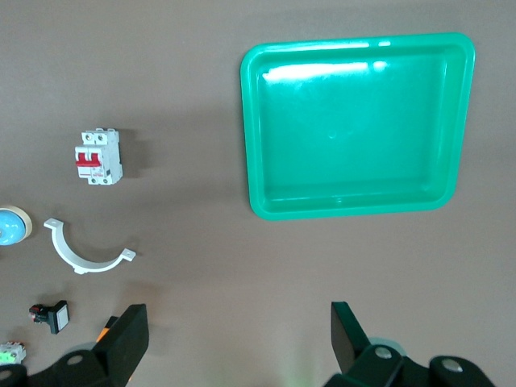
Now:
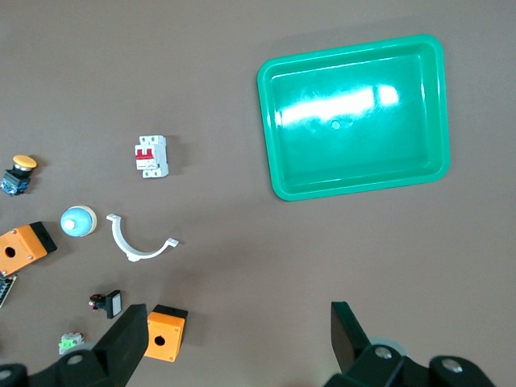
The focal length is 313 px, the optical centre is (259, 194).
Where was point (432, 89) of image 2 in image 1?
[452, 102]
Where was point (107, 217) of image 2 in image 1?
[45, 223]
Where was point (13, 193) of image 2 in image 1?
out of view
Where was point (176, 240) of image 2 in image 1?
[133, 252]
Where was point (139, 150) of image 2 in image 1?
[82, 154]
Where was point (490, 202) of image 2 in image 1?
[484, 231]
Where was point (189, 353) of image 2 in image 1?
[147, 362]
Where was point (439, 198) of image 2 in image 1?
[433, 224]
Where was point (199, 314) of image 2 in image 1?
[159, 326]
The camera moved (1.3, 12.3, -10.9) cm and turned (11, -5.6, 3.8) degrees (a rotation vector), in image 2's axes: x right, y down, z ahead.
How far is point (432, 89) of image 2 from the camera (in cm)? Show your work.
Same point in image 1: (452, 102)
Lens distortion: small
Without the rotation = (452, 102) rotated by (-11, 5.6, -3.8) degrees = (483, 147)
Disparity in y = 147 − 89 = 58 px
Pixels from centre = 147 − 194 = -47 px
Depth = (focal length × move down − pixels from centre × move ahead) / disparity = (313 × 12.3 − (-47) × (-10.9)) / 58 = (3849.9 − 512.3) / 58 = 3337.6 / 58 = 57.5 cm
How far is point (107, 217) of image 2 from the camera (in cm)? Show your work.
Same point in image 1: (45, 223)
Lens distortion: small
Without the rotation = (45, 223) rotated by (-11, 5.6, -3.8) degrees = (84, 295)
Disparity in y = 295 − 217 = 78 px
Pixels from centre = 295 − 194 = 101 px
Depth = (focal length × move down − pixels from centre × move ahead) / disparity = (313 × 12.3 − 101 × (-10.9)) / 78 = (3849.9 − (-1100.9)) / 78 = 4950.8 / 78 = 63.5 cm
